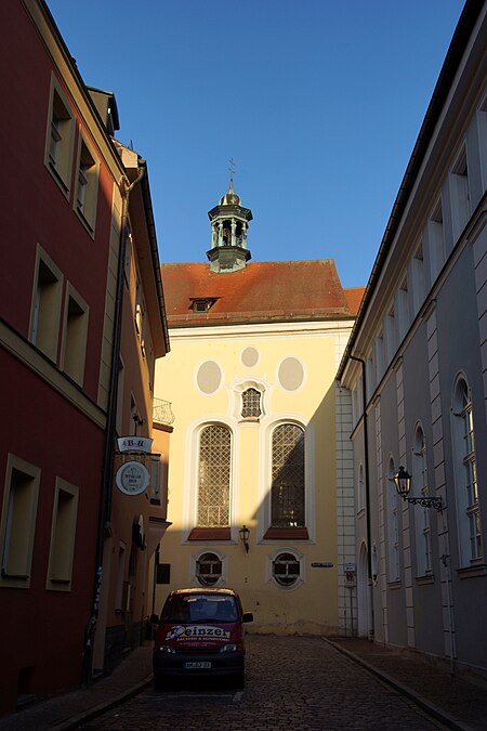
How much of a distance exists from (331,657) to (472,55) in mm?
14166

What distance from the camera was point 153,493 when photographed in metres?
24.9

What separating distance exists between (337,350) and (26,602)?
25982mm

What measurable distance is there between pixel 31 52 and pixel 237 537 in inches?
987

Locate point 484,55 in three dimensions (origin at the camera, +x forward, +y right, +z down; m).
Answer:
(12.63, 3.71, -4.77)

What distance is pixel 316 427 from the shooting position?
34406 millimetres

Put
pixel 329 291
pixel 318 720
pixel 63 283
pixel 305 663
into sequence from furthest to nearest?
pixel 329 291
pixel 305 663
pixel 63 283
pixel 318 720

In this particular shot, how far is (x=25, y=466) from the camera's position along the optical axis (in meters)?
10.6

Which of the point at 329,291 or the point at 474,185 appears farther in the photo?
the point at 329,291

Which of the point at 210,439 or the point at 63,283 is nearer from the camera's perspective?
the point at 63,283

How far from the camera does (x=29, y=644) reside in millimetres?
10742

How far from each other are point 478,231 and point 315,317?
73.6 ft

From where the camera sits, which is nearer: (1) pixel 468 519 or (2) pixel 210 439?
(1) pixel 468 519

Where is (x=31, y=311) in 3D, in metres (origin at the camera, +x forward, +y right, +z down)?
(11.14, -2.87, -0.73)

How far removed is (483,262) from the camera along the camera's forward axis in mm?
13156

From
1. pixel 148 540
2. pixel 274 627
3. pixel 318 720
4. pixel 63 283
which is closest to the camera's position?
pixel 318 720

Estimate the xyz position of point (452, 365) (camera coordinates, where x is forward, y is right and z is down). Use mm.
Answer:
(15281, 3901, 0)

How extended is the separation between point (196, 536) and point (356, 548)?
260 inches

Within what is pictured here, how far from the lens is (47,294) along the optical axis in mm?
12328

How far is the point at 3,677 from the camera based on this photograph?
9.70 meters

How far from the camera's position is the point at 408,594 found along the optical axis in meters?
19.5

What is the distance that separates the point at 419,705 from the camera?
1141cm

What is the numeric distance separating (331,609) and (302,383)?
935 centimetres
